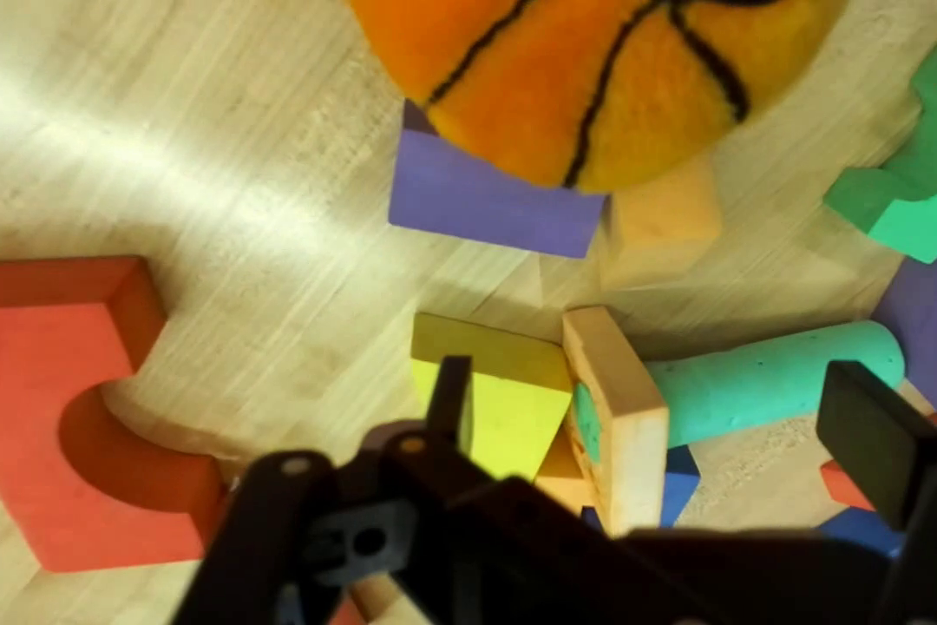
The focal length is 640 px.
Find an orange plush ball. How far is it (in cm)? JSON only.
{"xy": [583, 89], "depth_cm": 14.2}
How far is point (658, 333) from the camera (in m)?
0.319
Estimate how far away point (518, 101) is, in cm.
15.2
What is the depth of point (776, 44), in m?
0.141
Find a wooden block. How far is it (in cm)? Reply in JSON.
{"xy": [112, 500], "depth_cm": 28.6}
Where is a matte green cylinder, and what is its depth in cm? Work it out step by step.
Location: (744, 387)
Edge pixels: (770, 340), (788, 417)
Size in the image = sqrt((788 - 770)^2 + (417 - 340)^2) = 79 px
True size ≈ 3.6 cm
Depth = focal length * true size / size in the image = 640 * 3.6 / 79 = 29.2 cm
